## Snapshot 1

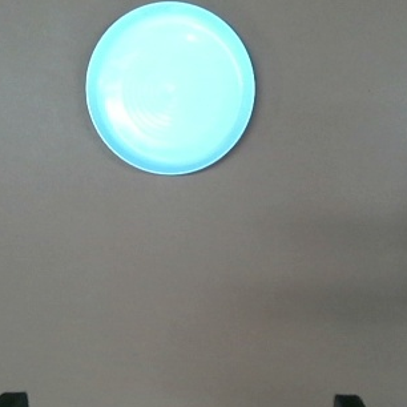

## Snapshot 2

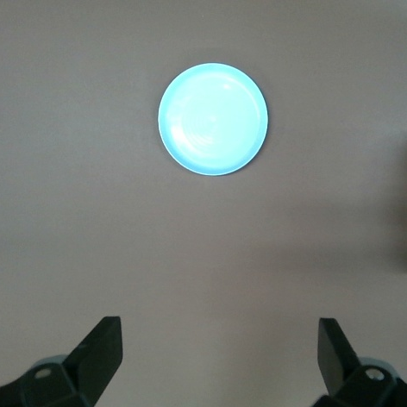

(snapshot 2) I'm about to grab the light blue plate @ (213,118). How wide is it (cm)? 18.7
